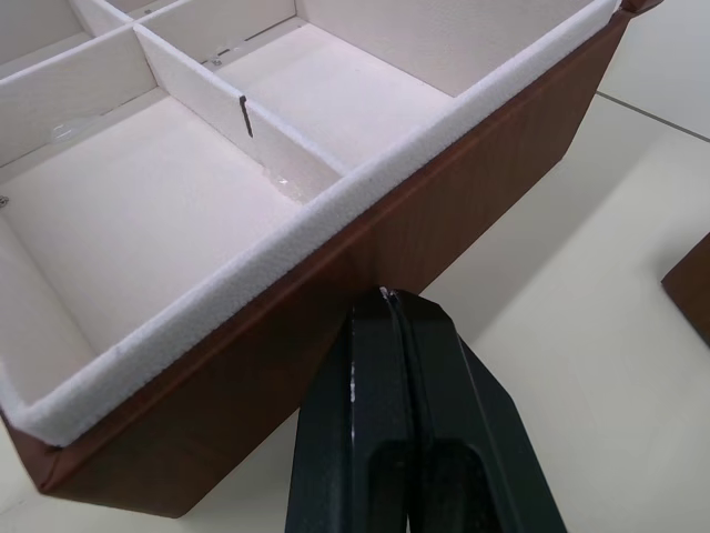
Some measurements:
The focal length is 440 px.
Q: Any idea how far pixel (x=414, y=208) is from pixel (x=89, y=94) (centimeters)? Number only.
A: 14.6
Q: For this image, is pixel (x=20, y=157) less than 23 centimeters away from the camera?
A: Yep
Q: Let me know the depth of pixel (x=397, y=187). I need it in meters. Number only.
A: 0.083
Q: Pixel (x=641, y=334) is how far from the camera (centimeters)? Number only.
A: 11.9
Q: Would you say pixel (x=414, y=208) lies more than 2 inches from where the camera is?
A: Yep
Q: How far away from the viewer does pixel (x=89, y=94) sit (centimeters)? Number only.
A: 16.3
